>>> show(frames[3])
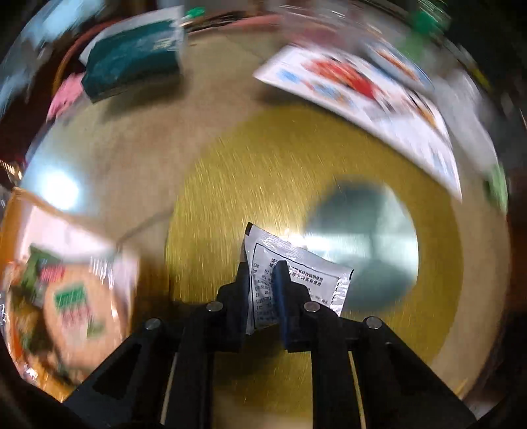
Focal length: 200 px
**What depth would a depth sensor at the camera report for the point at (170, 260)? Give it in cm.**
The depth is 13.6 cm.

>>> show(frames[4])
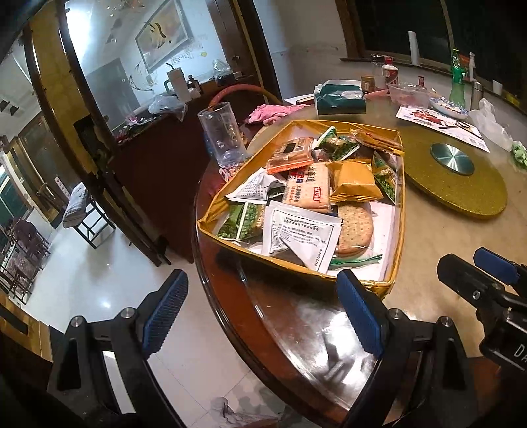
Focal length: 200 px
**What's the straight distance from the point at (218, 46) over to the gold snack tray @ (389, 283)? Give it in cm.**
They're about 183.7 cm apart.

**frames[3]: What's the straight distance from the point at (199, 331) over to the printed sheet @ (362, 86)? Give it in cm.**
The distance is about 31.8 cm.

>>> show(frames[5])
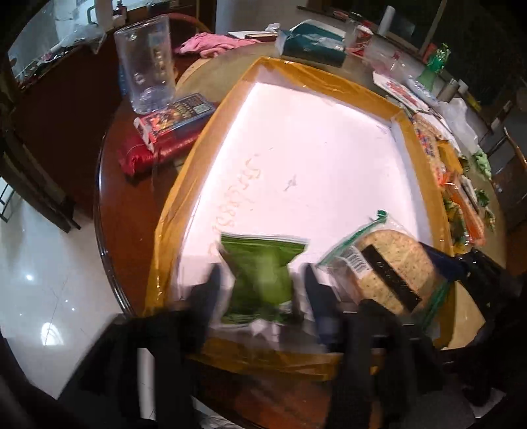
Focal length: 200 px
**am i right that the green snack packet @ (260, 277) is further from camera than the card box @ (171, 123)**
no

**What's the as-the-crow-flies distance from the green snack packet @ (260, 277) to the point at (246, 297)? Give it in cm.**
1.4 cm or so.

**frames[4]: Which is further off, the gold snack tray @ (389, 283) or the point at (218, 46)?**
That's the point at (218, 46).

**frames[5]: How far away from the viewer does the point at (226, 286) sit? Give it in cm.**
I'd say 11.4 cm.

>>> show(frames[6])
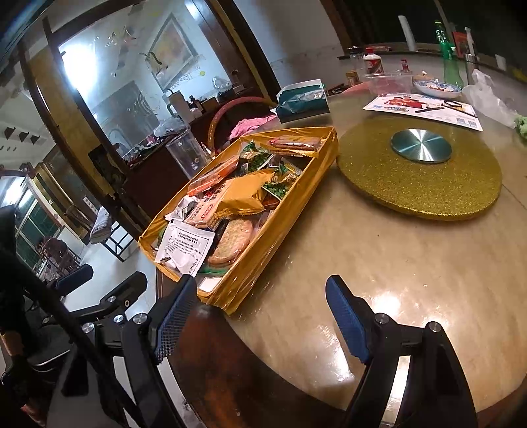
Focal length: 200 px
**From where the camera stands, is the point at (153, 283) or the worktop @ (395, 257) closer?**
The worktop @ (395, 257) is in front.

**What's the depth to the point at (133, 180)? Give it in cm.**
Looks like 106.5 cm.

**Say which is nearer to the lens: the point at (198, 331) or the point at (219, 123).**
The point at (198, 331) is closer to the camera.

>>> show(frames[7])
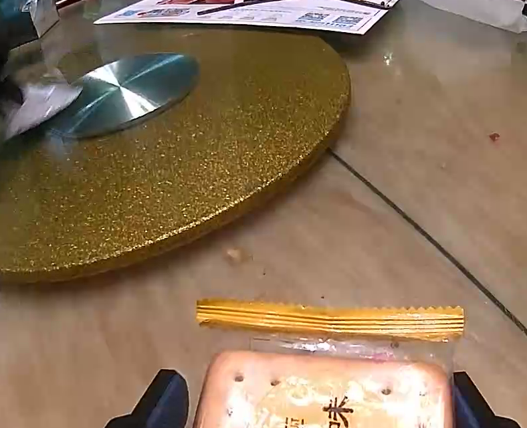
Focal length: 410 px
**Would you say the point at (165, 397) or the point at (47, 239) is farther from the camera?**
Farther: the point at (47, 239)

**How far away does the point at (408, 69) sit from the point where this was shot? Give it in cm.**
30.7 cm from the camera.

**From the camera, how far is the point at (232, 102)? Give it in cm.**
Maybe 25.3 cm.

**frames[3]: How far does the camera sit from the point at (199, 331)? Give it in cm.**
About 6.5 cm.

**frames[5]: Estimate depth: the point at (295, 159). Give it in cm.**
That's 18.3 cm.

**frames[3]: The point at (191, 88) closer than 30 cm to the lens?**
yes

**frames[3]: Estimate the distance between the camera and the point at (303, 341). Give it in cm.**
Maybe 6.8 cm.

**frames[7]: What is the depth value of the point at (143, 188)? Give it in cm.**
The camera is 20.5 cm from the point at (143, 188).

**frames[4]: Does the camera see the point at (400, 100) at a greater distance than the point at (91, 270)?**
no

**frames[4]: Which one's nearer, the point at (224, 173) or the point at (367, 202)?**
That's the point at (367, 202).

